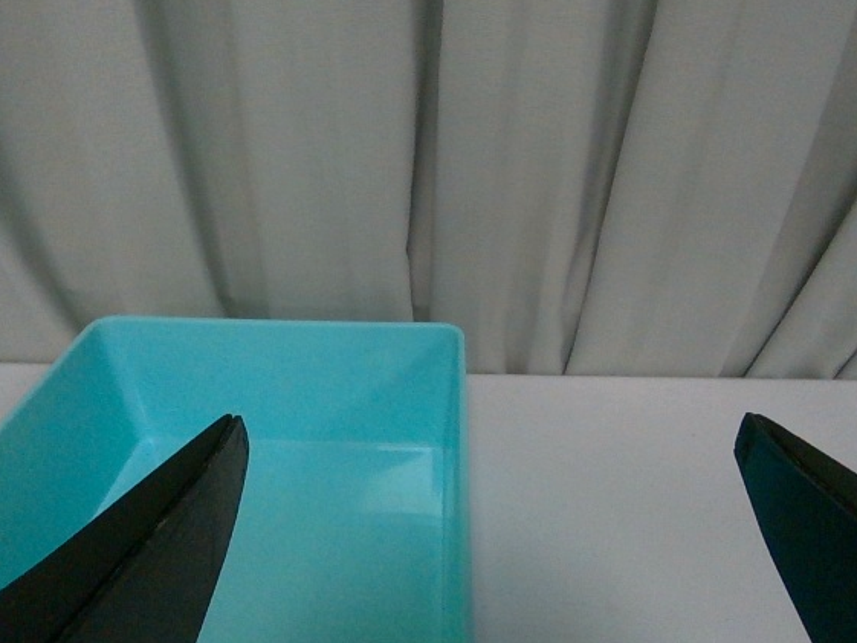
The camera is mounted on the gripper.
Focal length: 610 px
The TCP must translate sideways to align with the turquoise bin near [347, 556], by 56 mm to the left.
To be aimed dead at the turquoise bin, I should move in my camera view down.
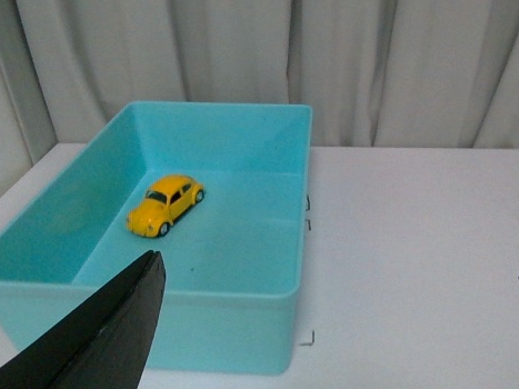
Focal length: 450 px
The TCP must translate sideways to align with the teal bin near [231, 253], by 76 mm to the left.
